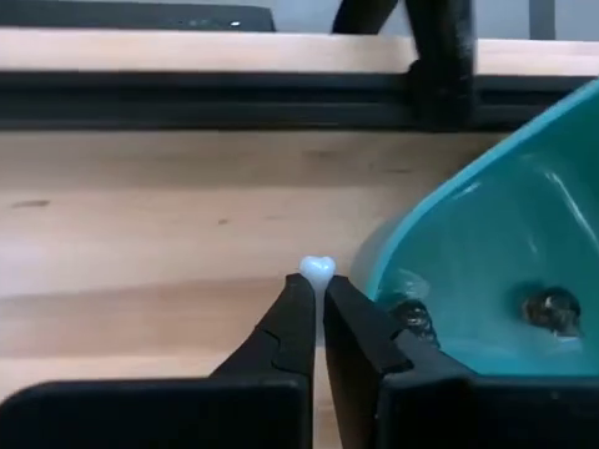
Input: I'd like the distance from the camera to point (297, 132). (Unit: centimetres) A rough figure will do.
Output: 18
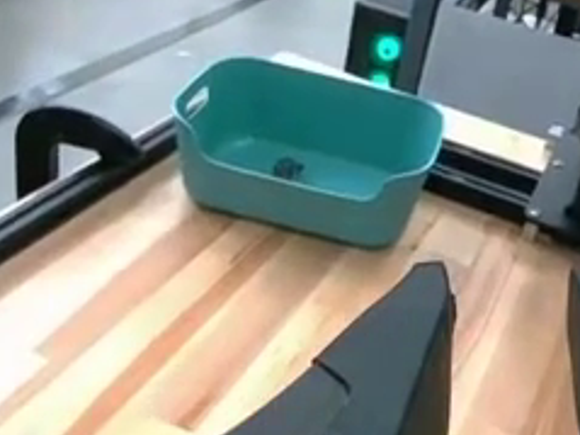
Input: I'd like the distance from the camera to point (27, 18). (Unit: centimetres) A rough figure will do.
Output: 313
